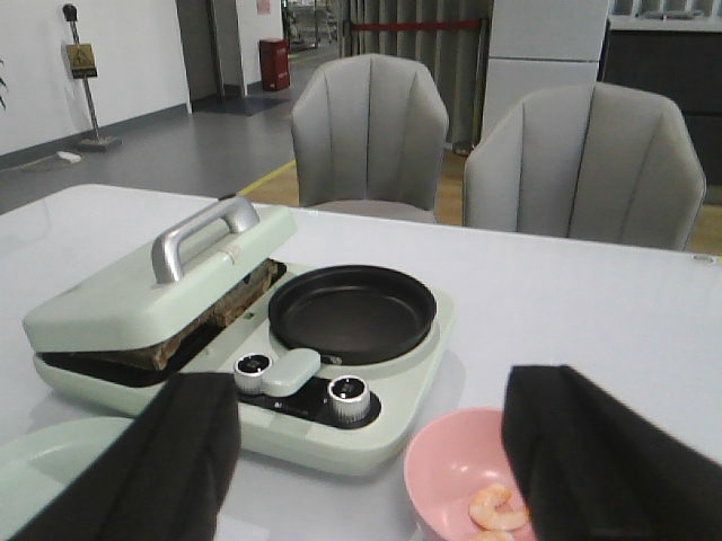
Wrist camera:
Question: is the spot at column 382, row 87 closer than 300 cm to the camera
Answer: Yes

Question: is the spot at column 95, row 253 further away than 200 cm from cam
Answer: No

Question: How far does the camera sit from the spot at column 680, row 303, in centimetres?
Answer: 68.9 cm or so.

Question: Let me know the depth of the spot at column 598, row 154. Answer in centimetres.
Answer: 122.9 cm from the camera.

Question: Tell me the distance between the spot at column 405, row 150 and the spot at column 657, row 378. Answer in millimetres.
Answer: Looks like 1294 mm.

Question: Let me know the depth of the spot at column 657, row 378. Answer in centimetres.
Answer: Its depth is about 56.3 cm.

